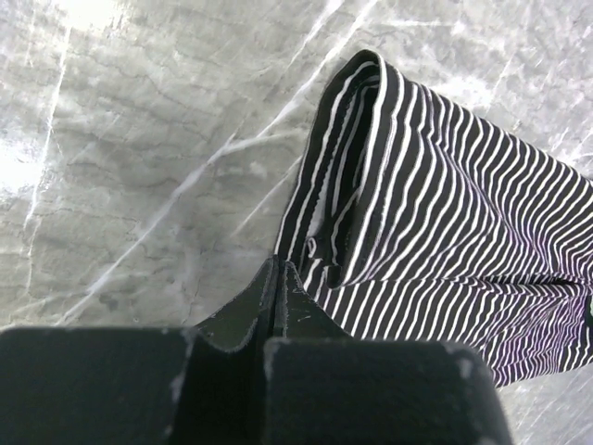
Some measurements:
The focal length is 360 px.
Where along the depth axis is the point at <252, 250>, counting from the camera?
[1] 16.4 cm [2] 8.6 cm
1
Can you tell how far the point at <363, 123> is from the camera?
[1] 10.7 cm [2] 7.1 cm [3] 24.7 cm [4] 16.3 cm
4
Please report the distance between the lens and the point at <149, 60>.
[1] 24.4 cm [2] 12.0 cm
2
Where along the depth axis is the point at <276, 249>, counting from the camera?
[1] 16.7 cm [2] 38.3 cm [3] 25.3 cm
1
What is the Euclidean distance between the point at <149, 60> and the point at <276, 249>?
[1] 9.1 cm [2] 34.6 cm [3] 17.7 cm [4] 4.6 cm
1
What is the depth value of the point at <527, 67>?
[1] 20.8 cm [2] 31.7 cm
1
Which is at less depth: the point at <531, 66> or the point at <402, 414>?
[1] the point at <531, 66> [2] the point at <402, 414>
2
